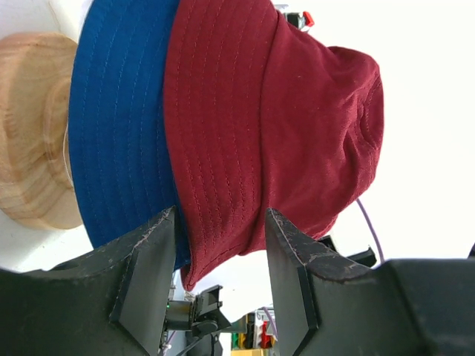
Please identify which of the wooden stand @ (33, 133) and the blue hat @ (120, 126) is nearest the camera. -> The blue hat is the nearer one.
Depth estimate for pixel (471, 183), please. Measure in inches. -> The depth is 33.0 inches.
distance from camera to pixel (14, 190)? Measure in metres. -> 0.173 metres, roughly.
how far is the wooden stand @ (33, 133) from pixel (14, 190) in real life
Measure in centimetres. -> roughly 3.7 centimetres
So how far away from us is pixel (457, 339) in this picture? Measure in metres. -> It's roughly 0.029 metres from the lens.
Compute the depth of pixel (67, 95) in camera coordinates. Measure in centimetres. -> Roughly 21.1 centimetres.
